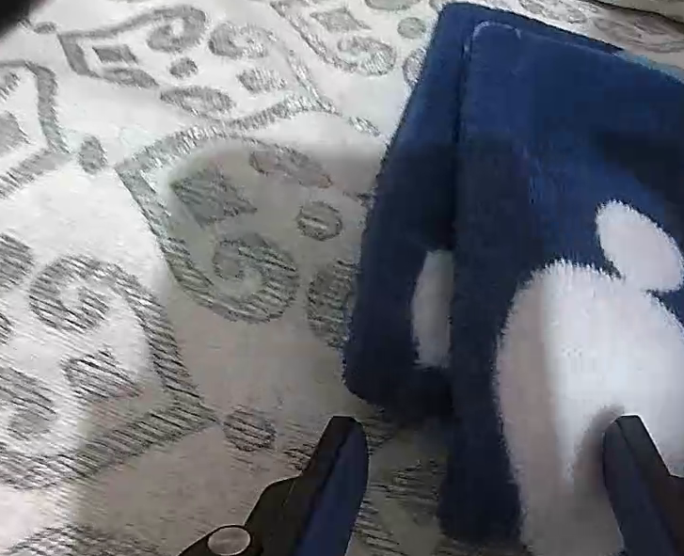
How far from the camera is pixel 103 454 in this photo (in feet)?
0.354

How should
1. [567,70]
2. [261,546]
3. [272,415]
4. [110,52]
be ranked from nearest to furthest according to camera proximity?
[261,546]
[272,415]
[567,70]
[110,52]

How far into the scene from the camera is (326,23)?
198 millimetres

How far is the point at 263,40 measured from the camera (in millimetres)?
188

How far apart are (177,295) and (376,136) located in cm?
7.7

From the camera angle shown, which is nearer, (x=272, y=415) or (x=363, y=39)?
(x=272, y=415)

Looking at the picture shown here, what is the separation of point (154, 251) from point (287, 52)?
0.089 metres

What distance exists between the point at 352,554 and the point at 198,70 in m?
0.145

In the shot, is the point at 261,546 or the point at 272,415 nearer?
the point at 261,546

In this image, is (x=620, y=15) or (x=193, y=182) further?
(x=620, y=15)

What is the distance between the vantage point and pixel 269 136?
0.163 m

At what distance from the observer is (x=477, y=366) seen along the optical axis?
99 millimetres

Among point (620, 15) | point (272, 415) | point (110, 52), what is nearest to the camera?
point (272, 415)

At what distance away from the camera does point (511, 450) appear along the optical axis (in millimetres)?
93

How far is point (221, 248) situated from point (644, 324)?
3.82 inches

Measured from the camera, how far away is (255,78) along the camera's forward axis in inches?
6.95

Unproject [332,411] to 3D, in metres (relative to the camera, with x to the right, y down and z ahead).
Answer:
(-0.003, 0.028, 0.123)

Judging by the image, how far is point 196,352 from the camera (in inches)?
4.87

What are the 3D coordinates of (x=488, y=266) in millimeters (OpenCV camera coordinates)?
(27, -2, 106)

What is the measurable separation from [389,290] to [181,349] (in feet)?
0.158

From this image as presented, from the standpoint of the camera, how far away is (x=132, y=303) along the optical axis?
0.419ft

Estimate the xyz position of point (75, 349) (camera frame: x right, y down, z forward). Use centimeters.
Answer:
(-6.0, 1.5, 11.9)

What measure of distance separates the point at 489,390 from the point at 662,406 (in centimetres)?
3.6
